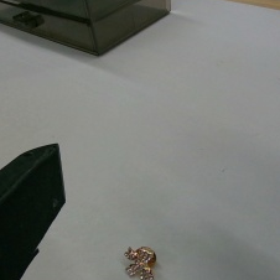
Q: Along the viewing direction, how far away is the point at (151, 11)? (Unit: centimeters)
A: 31.6cm
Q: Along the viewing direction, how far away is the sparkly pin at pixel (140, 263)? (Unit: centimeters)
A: 13.1cm
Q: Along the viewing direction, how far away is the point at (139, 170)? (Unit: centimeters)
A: 17.3cm
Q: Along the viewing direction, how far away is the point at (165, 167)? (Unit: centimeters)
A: 17.2cm
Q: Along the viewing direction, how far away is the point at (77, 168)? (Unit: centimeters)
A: 18.0cm
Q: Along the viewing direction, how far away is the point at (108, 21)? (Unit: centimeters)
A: 27.2cm
